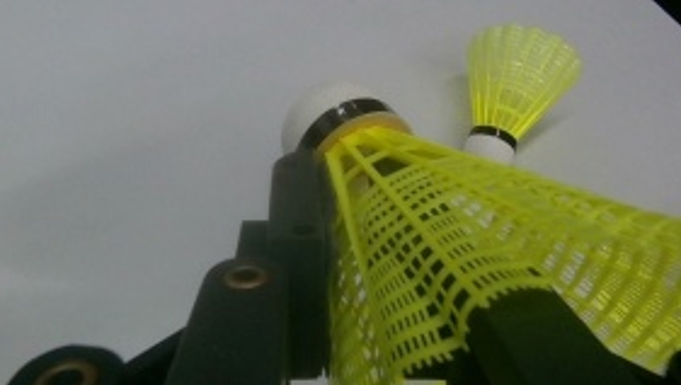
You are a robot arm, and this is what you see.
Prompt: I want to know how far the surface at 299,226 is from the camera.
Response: Roughly 3.2 inches.

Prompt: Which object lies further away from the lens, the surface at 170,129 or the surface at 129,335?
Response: The surface at 170,129.

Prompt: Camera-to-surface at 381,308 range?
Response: Roughly 3.1 inches.

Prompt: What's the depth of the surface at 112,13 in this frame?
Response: Roughly 11.1 inches.

